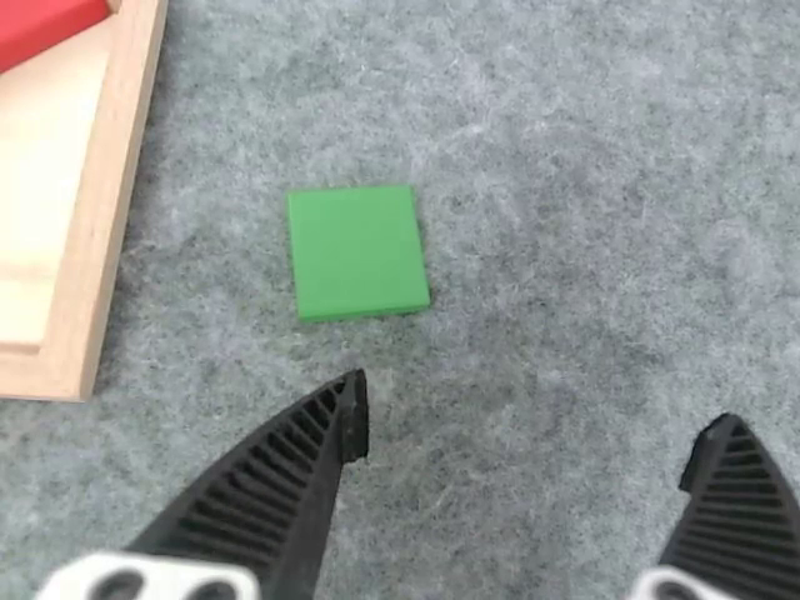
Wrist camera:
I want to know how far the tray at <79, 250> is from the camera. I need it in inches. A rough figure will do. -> 6 inches.
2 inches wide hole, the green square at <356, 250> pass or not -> Yes.
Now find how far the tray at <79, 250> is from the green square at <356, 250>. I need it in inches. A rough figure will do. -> 3 inches.
